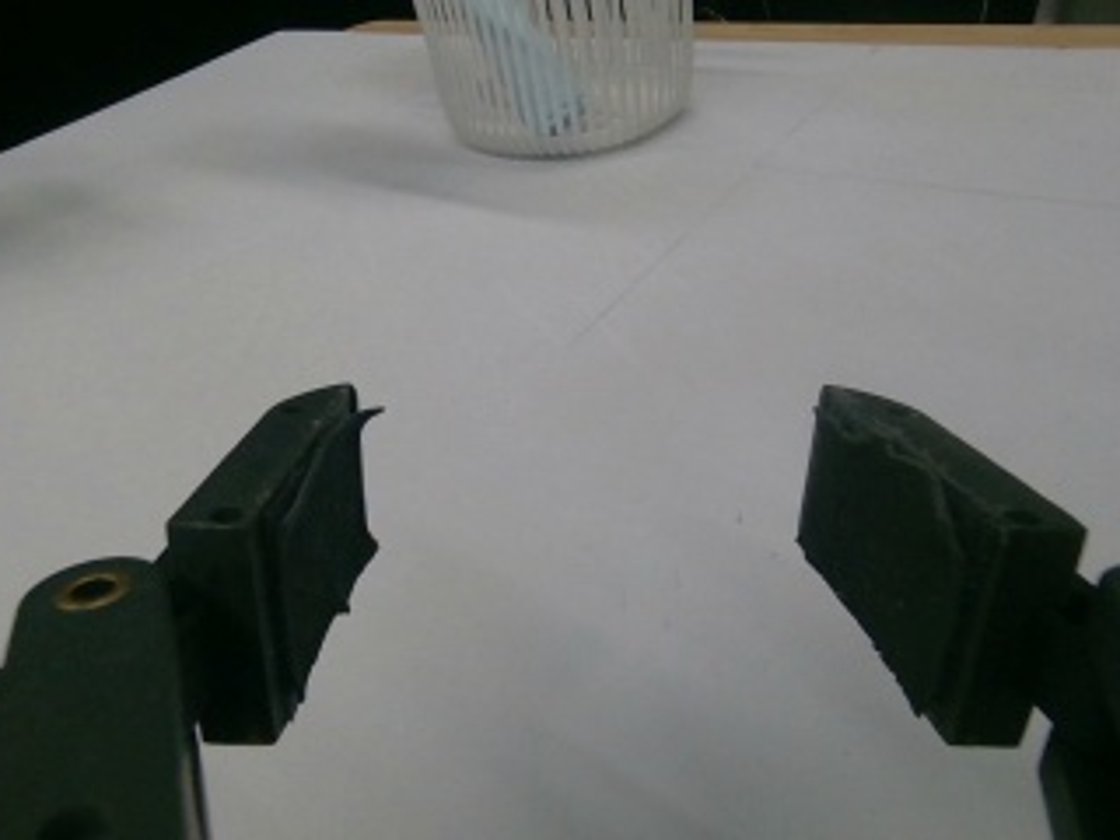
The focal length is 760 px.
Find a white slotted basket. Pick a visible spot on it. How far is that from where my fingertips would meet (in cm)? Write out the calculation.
Where the fingertips would meet: at (584, 464), depth: about 11.2 cm
White slotted basket: at (558, 71), depth: about 32.0 cm
Ahead = object depth - fingertip depth = 32.0 - 11.2 = 20.8 cm
Right of the fingertips: about 0.6 cm
Down from the fingertips: about -15.3 cm
Straight-line distance = sqrt(ahead^2 + right^2 + down^2) = sqrt(20.8^2 + 0.6^2 + (-15.3)^2) = 25.8 cm
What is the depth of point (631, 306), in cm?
24.9
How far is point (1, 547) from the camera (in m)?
0.214
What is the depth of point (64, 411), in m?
0.262
